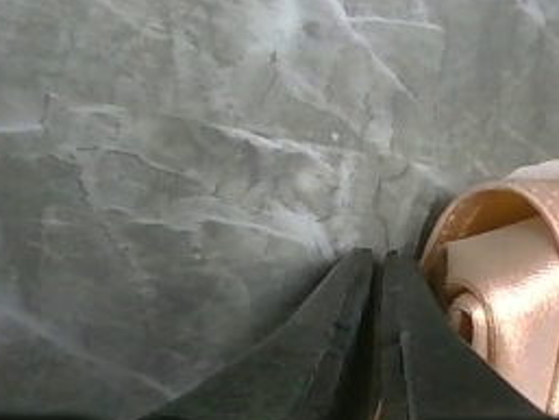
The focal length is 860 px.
Say the depth of the point at x=222, y=194. Use inches.
=> 5.4 inches
Distance from camera: which is greater, the point at x=403, y=412 or the point at x=185, y=223?
=> the point at x=185, y=223
How far away from the viewer does the point at x=135, y=275 sit (inches)?
=> 5.3 inches
When you look at this photo, can you tell me which of the two, the point at x=346, y=53 or the point at x=464, y=379, is positioned farther away from the camera that took it?
=> the point at x=346, y=53
